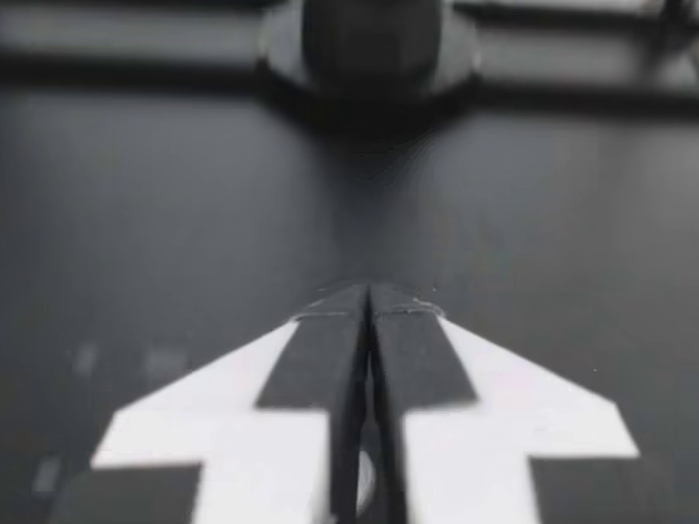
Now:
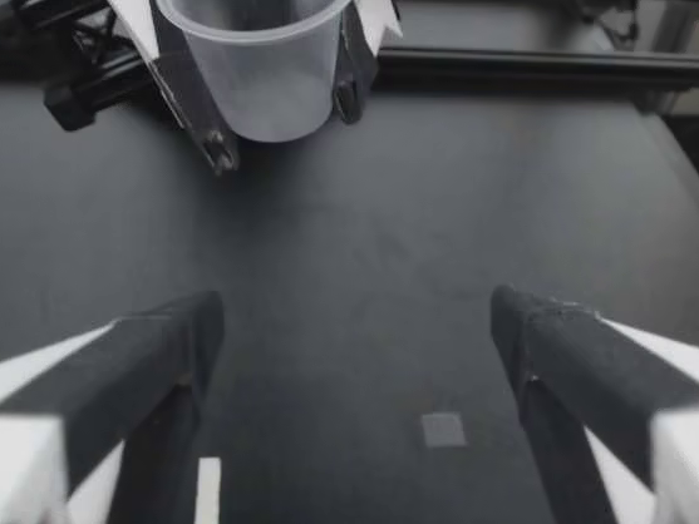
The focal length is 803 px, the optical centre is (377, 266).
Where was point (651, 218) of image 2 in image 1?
out of view
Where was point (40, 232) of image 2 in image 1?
[218, 219]
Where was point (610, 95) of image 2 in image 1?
[690, 122]
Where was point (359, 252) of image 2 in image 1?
[464, 247]
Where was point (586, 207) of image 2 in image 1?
[658, 219]
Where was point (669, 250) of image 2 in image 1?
out of view
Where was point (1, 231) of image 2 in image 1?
[189, 217]
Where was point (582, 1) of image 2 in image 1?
[672, 34]
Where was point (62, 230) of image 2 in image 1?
[233, 218]
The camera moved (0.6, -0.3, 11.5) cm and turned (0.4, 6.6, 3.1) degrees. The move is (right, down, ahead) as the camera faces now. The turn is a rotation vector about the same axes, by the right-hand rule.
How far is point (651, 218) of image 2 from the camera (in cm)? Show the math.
In image 1: out of view, so can't triangulate
Depth by eye ≈ 50.9 cm
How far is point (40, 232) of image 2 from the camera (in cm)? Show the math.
In image 1: (218, 219)
Lens distortion: small
With the camera's turn undone = (218, 219) rotated by (-0.4, -6.6, -3.1) degrees = (117, 235)
Shift in x = 117 - 40 = 77 px
Pixels from centre = 117 - 377 = -260 px
Depth = (focal length · move right - pixels from centre · move ahead) / shift = (803 · 0.6 - (-260) · 11.5) / 77 = (481.8 - (-2990)) / 77 = 3471.8 / 77 = 45.1 cm
